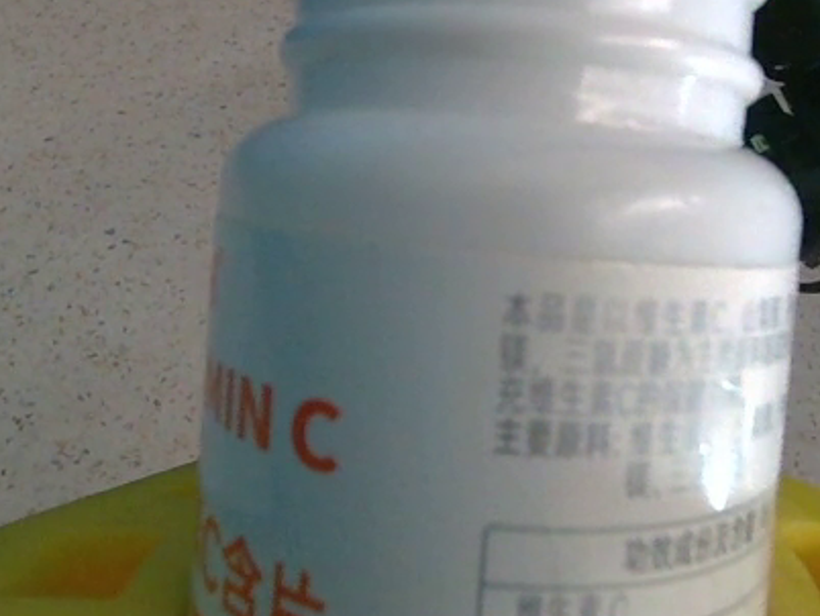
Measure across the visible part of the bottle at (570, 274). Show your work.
True size ≈ 4.3 cm
Endpoints: (215, 251), (795, 289)
Size in the image = √((795 − 215)² + (289 − 251)²) = 581 px
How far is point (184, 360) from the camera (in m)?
0.331
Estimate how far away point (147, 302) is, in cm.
34.6
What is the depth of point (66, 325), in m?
0.329
